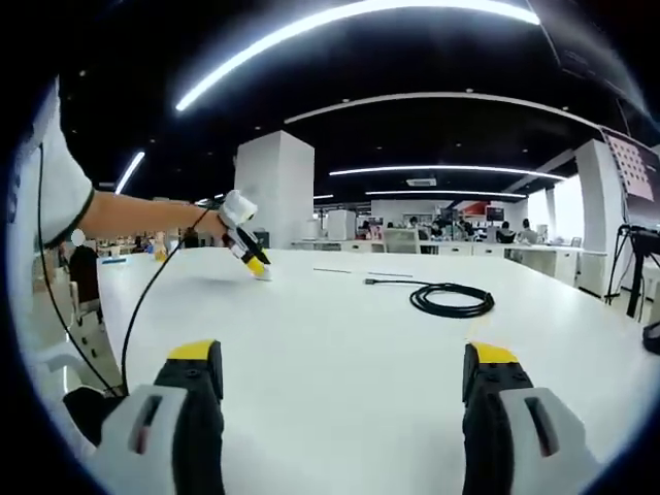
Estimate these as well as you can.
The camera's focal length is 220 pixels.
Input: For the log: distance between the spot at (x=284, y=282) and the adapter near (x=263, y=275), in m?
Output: 0.054 m
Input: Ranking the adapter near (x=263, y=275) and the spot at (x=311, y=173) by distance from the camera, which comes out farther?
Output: the spot at (x=311, y=173)
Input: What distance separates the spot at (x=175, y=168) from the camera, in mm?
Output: 3819 mm
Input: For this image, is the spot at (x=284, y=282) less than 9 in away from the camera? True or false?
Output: false
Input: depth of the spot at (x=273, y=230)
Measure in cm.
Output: 320.6 cm
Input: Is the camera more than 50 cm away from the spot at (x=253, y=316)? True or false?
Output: false
